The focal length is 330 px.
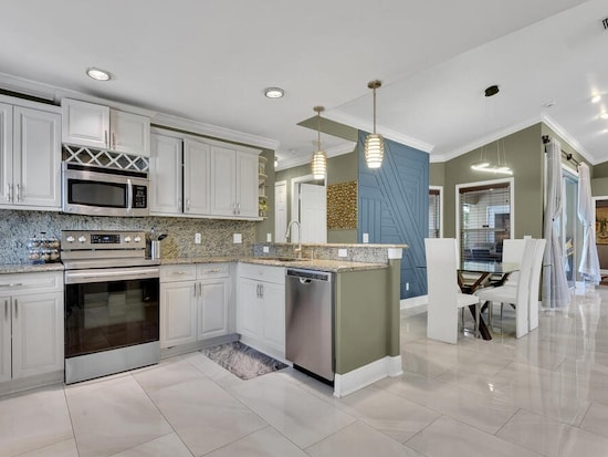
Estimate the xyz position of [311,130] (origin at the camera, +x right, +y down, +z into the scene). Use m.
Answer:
(0.09, -1.24, 4.21)

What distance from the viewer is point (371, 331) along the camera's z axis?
8.90ft

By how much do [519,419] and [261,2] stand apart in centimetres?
302

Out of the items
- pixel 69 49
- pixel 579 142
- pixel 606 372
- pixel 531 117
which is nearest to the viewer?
pixel 69 49

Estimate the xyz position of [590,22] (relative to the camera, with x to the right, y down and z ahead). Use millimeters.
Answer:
(2784, -1991, 3286)

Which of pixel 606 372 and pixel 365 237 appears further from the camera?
pixel 365 237

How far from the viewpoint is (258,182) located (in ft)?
13.8

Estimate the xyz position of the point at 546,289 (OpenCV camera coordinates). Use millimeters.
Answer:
(3951, 996, 5364)

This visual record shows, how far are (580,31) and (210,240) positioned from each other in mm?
4519

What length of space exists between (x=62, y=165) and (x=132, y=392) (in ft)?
6.48

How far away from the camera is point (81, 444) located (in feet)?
6.04

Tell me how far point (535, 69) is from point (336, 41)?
311 cm

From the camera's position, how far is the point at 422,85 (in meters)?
3.95

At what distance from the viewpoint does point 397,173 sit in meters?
5.53

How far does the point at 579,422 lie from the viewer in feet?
6.80

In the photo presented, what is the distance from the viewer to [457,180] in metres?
6.84

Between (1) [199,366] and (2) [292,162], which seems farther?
(2) [292,162]

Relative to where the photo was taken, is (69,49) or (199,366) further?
(199,366)

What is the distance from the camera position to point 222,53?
2459 mm

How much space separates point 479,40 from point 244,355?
128 inches

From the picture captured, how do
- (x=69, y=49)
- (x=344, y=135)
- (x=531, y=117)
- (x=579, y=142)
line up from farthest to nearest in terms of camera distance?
1. (x=579, y=142)
2. (x=531, y=117)
3. (x=344, y=135)
4. (x=69, y=49)

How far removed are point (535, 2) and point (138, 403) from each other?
358 centimetres

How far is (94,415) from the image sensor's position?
7.04 feet
